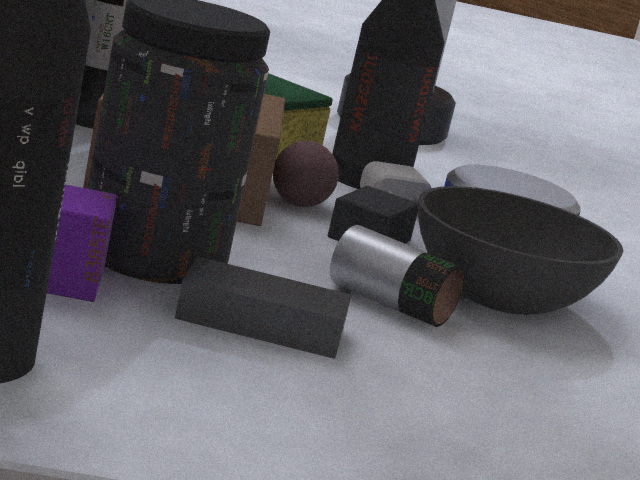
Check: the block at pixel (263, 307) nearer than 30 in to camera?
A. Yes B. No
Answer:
A
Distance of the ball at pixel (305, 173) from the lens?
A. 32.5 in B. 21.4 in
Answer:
A
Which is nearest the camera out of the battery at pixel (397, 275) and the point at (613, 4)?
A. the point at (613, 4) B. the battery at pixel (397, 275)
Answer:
B
